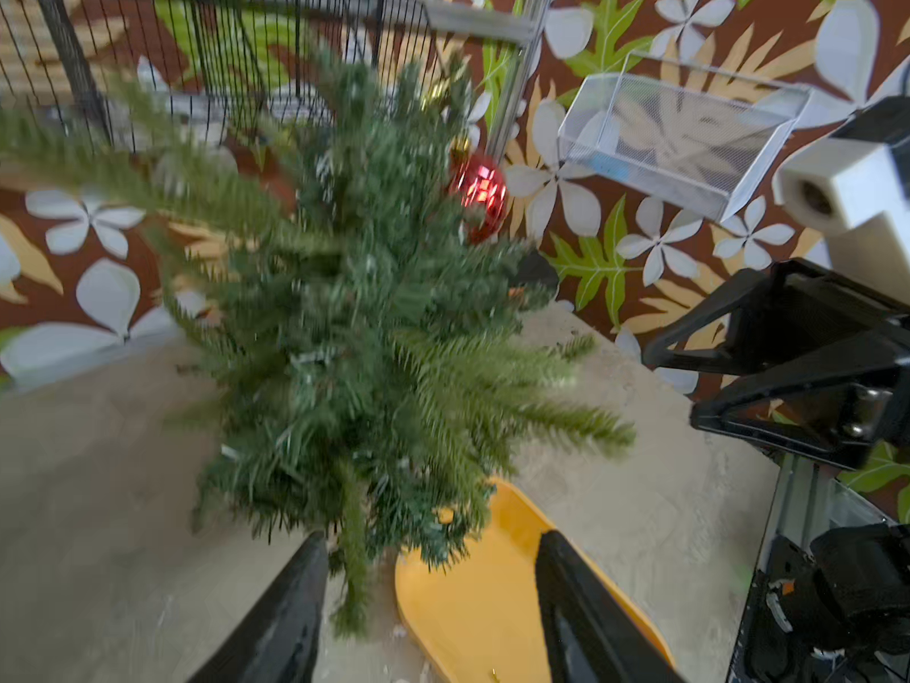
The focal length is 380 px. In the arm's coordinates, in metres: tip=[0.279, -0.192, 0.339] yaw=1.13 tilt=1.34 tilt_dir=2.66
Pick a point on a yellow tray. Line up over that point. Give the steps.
Yellow tray: pixel (459, 615)
Where the gripper would land: below the image
Gap right in the image ≈ 0.091 m
Gap up in the image ≈ 0.081 m
Image right, in the arm's axes = (cos(yaw), sin(yaw)) = (cos(1.13), sin(1.13)) = (0.427, 0.904)
Image up, in the arm's axes = (-sin(yaw), cos(yaw)) = (-0.904, 0.427)
Move = gap right × image right + gap up × image up = 0.091 × (0.427, 0.904) + 0.081 × (-0.904, 0.427) = (-0.034, 0.117) m
Goal = tip + move = (0.279, -0.192) + (-0.034, 0.117) = (0.245, -0.075) m
Distance to move = √((-0.034)² + 0.117²) = 0.122 m
Already lined up (within 0.02 m)? 0.122 ≥ 0.02, so no
